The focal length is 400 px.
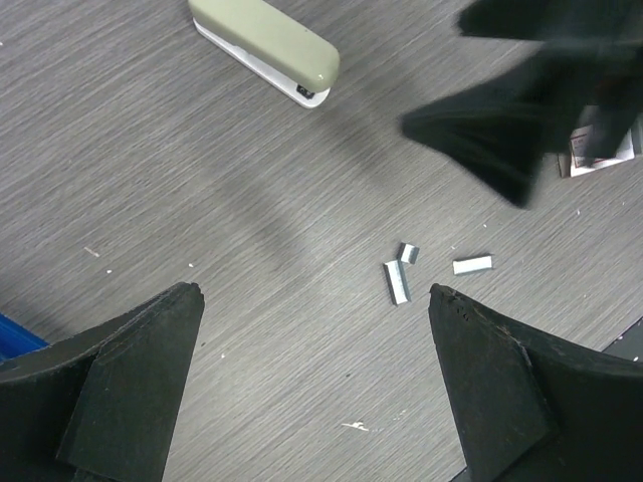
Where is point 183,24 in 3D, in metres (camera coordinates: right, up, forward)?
(-0.097, 0.153, 0.274)

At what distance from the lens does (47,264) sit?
26.8 centimetres

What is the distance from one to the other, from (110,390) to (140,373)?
0.014m

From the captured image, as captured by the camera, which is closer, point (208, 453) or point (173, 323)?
point (173, 323)

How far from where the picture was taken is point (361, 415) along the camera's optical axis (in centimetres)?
32.4

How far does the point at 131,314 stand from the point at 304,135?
21.7 centimetres

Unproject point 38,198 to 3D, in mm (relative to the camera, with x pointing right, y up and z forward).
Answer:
(-192, 30, 264)

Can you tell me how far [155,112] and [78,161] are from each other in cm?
6.1

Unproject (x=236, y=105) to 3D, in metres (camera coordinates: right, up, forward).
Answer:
(-0.062, 0.100, 0.285)

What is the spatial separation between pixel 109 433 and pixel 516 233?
1.108 ft

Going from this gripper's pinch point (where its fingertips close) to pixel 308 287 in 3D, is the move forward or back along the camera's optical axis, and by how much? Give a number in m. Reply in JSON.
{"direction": "forward", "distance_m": 0.157}

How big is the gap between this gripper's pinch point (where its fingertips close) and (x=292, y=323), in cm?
16.4

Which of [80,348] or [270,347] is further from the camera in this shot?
[270,347]

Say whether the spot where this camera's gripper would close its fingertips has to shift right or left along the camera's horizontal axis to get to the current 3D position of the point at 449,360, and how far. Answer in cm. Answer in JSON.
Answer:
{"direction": "right", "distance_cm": 4.4}

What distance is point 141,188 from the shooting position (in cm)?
27.6

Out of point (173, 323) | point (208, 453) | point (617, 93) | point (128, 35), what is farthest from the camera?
point (208, 453)

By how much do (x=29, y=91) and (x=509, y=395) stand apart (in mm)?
320

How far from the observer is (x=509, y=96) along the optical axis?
0.142 m

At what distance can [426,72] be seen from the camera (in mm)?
312

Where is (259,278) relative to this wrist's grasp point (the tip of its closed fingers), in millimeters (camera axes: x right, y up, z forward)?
(-44, -9, 149)

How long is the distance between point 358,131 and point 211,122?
11.0 cm

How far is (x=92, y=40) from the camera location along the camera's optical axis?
263mm

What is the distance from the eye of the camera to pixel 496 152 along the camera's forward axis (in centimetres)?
18.1

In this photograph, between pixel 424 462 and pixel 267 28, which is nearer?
pixel 267 28

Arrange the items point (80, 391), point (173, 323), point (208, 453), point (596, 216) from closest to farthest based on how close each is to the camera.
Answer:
point (80, 391) → point (173, 323) → point (208, 453) → point (596, 216)

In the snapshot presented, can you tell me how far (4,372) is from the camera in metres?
0.068

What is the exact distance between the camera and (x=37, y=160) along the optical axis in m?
0.262
